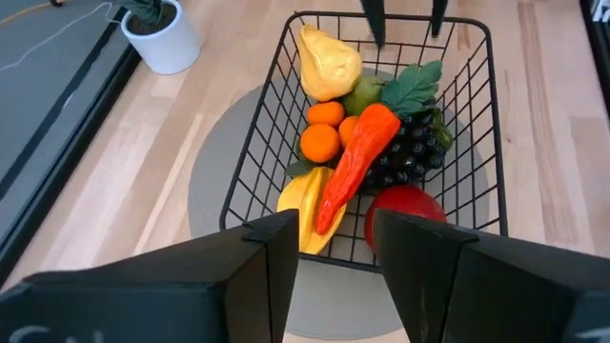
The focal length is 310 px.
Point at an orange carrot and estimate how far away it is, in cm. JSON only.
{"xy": [357, 156], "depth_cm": 30.3}
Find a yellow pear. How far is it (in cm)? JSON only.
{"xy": [327, 65], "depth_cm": 34.6}
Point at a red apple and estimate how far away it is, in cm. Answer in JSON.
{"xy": [404, 198], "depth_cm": 29.1}
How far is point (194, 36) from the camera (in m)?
0.510
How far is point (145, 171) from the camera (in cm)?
42.9
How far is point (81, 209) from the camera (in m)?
0.411
